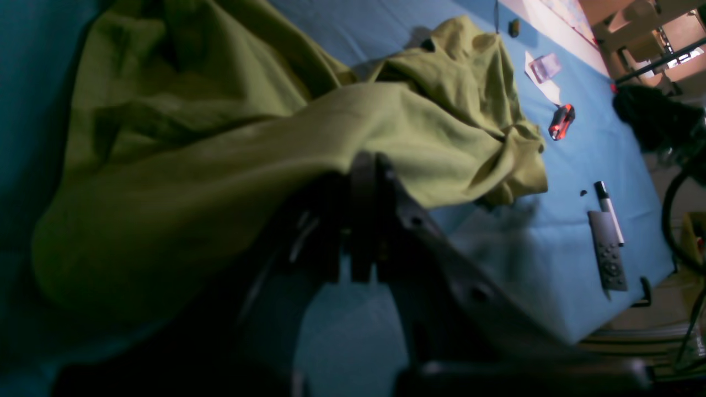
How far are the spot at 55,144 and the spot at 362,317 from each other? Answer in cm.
about 22.7 centimetres
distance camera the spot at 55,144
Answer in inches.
about 6.6 inches
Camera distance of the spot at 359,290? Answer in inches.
about 9.7 inches
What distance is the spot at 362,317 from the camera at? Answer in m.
about 0.240 metres
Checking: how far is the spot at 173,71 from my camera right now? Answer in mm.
about 212 millimetres
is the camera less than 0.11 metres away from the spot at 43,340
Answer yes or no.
no
